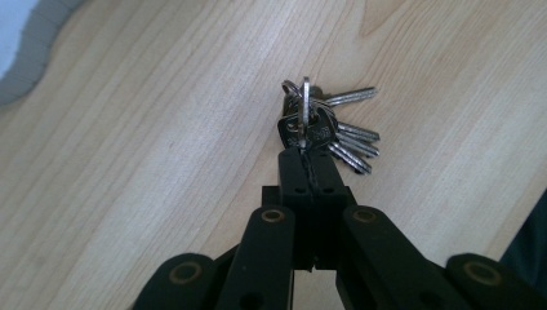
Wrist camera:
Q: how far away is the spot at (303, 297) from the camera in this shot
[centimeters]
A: About 14.3 centimeters.
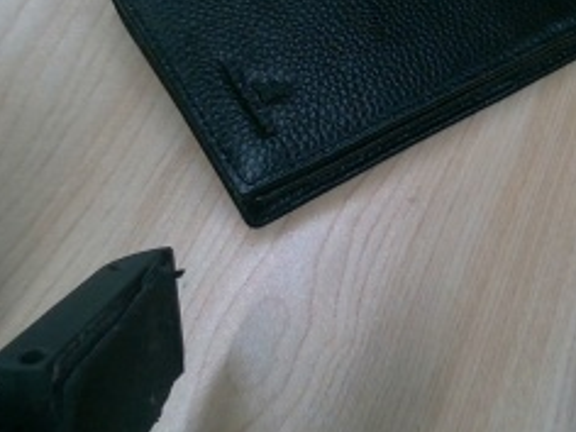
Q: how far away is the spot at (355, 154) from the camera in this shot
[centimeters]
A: About 14.6 centimeters.
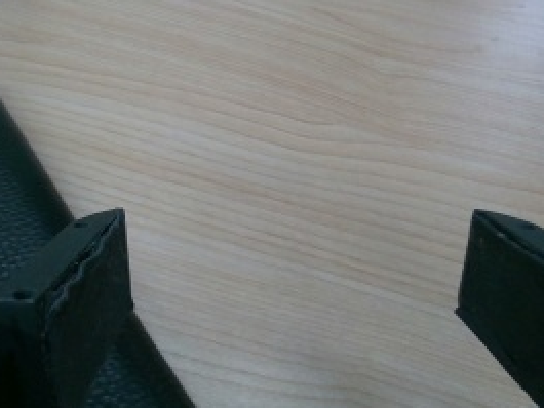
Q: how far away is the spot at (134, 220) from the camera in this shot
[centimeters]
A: About 16.4 centimeters.
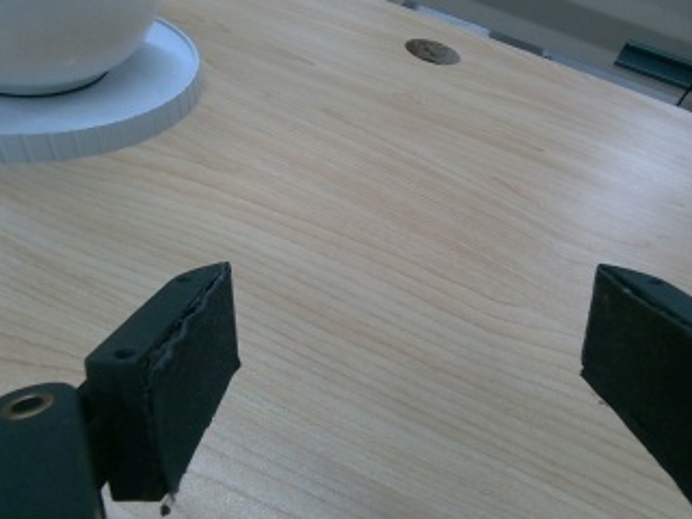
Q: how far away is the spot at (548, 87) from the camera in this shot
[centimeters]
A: About 39.2 centimeters.
